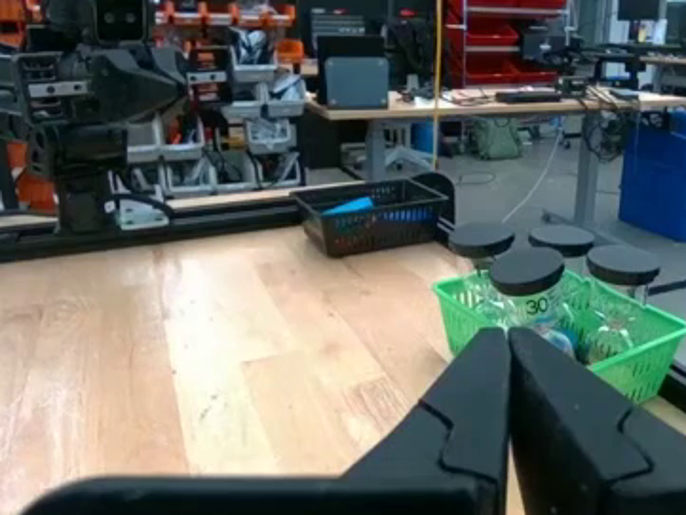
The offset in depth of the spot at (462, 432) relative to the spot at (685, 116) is -282.9 cm.
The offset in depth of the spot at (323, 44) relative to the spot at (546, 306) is 185.1 cm.
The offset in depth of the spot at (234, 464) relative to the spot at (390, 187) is -39.5 cm.
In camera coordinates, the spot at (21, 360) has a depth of 50.5 cm.
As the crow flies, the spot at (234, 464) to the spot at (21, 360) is 22.5 cm.
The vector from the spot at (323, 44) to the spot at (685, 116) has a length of 193.3 cm.
